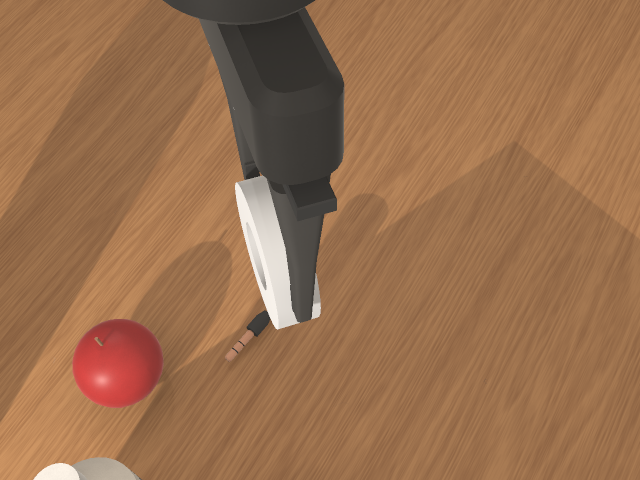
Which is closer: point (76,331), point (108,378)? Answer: Point (108,378) is closest.
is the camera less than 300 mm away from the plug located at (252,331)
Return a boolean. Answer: False
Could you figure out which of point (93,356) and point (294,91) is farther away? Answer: The farther one is point (93,356).
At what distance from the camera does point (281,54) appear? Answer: Looks like 202 mm.
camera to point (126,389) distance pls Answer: It's about 553 mm away.
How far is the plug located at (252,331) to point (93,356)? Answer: ~124 mm
